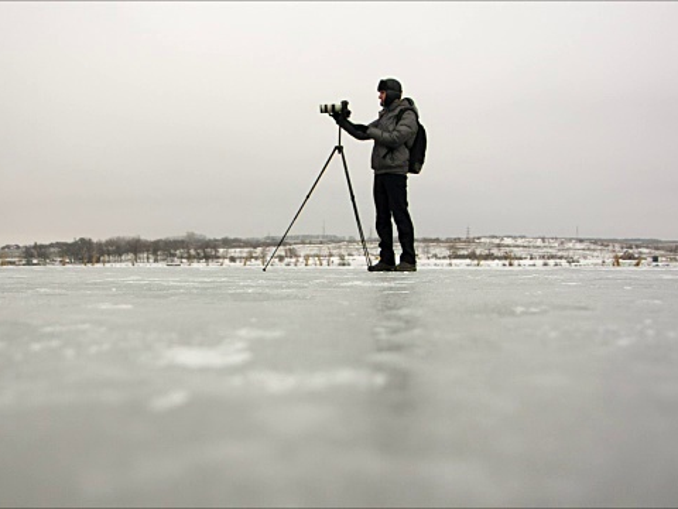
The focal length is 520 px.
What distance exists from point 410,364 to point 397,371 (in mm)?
73

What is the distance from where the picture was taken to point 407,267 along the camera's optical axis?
5602 mm

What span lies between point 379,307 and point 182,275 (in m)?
3.94

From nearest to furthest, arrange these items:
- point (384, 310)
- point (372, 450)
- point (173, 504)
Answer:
point (173, 504)
point (372, 450)
point (384, 310)

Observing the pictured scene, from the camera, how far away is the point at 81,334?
1.45 metres

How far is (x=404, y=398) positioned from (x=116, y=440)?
453 millimetres

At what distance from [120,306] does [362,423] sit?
175 cm

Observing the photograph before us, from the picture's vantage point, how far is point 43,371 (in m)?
1.03

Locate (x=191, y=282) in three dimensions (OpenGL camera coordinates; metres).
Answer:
(-1.20, -0.22, -4.15)

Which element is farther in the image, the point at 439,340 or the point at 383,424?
the point at 439,340

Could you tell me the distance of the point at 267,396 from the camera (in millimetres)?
854

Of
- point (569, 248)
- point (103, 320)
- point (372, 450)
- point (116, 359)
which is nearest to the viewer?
point (372, 450)

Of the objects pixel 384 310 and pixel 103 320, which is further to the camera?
pixel 384 310

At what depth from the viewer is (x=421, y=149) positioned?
5.56 meters

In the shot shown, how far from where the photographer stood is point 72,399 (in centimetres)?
85

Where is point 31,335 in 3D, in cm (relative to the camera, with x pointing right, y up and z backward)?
(-88, -23, -144)

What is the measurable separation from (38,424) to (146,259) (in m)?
21.5

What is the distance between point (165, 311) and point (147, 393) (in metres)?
1.18

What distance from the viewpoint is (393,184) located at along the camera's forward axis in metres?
5.45

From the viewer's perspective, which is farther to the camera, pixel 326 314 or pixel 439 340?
pixel 326 314

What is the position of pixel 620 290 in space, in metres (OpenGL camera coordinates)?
(1.72, -0.22, -3.29)

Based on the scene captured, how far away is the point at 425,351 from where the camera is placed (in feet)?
4.09

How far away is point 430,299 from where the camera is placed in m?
2.55
